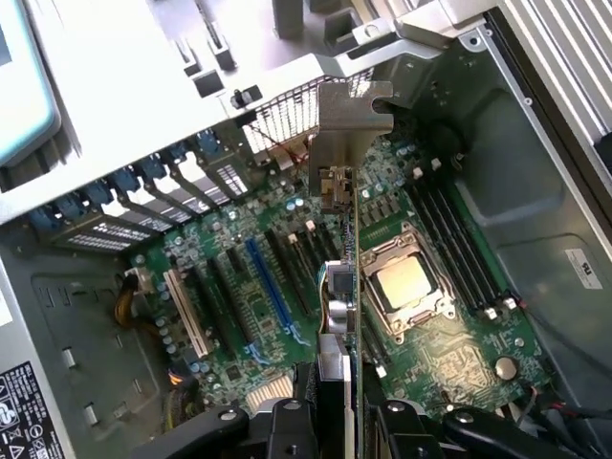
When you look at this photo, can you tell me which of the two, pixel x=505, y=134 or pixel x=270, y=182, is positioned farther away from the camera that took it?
pixel x=270, y=182
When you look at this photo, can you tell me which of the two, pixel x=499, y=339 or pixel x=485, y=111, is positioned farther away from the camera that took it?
pixel x=499, y=339
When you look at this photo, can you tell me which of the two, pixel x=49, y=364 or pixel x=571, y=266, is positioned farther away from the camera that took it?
pixel x=571, y=266
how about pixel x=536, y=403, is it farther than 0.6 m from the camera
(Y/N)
N
